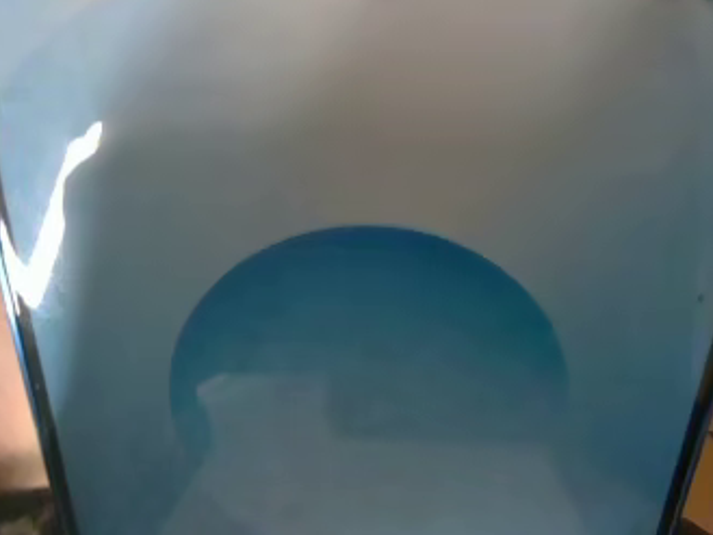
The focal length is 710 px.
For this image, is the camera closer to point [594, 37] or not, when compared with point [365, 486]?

yes

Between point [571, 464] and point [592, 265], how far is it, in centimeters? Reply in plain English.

Around 2.5 cm, point to point.

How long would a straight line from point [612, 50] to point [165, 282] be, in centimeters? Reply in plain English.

That's roughly 4.7 cm.

